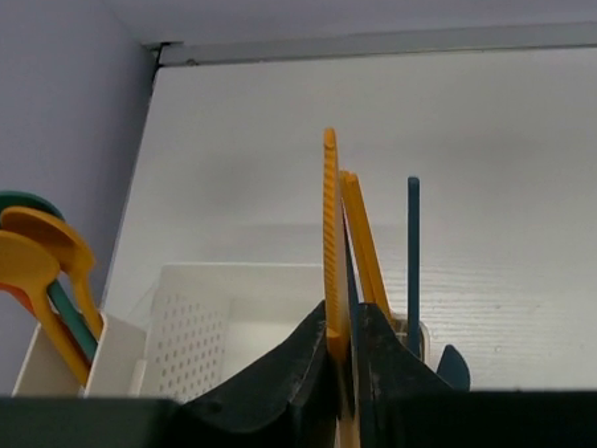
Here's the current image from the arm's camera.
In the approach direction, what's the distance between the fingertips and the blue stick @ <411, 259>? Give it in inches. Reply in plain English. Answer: Only counting the approach direction, the blue stick @ <411, 259> is forward of the fingertip plane by 6.2 in.
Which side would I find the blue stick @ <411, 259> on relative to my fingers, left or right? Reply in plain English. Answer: In the photo, the blue stick @ <411, 259> is found to the right of the gripper.
